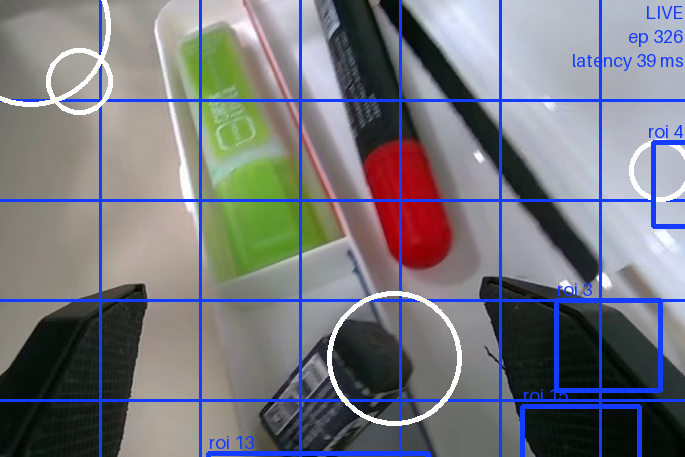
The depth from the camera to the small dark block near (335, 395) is 0.094 meters.
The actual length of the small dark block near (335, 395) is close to 0.033 meters.
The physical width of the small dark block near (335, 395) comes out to 0.017 meters.
